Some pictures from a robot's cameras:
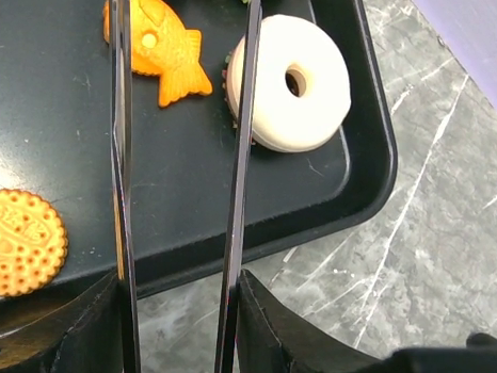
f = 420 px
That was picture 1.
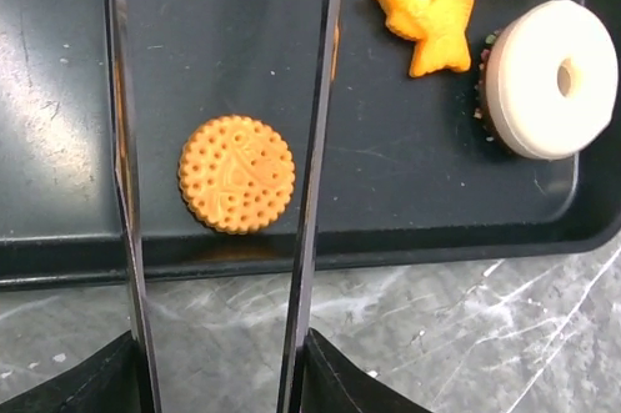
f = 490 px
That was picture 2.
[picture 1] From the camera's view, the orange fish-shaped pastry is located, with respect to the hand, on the left.
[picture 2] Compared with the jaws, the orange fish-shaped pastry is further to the right in the image.
